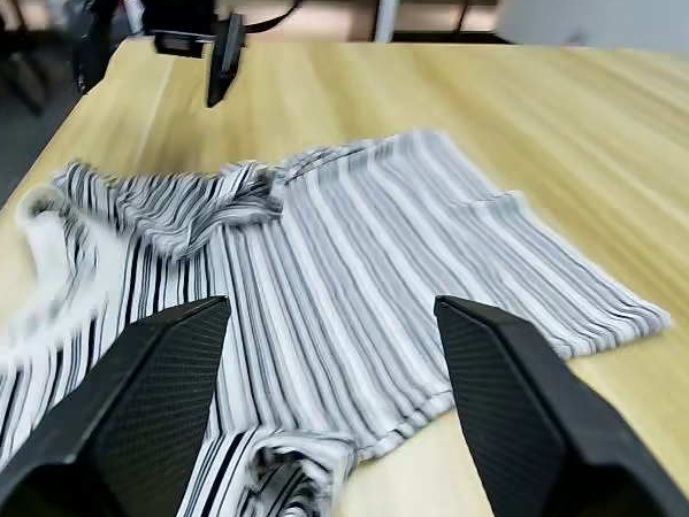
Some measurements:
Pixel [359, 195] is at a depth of 33 cm.
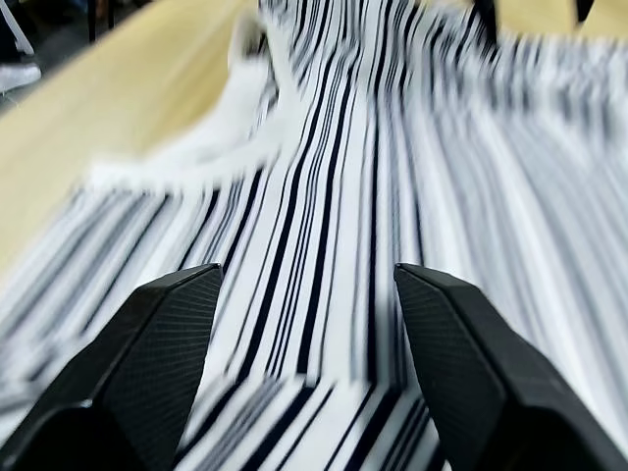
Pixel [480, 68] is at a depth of 21 cm.
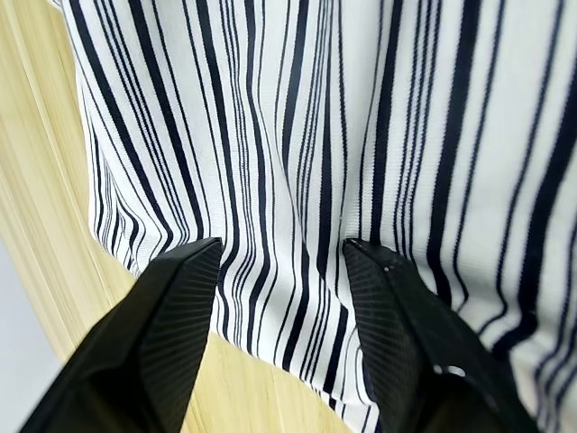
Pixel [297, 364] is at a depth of 14 cm.
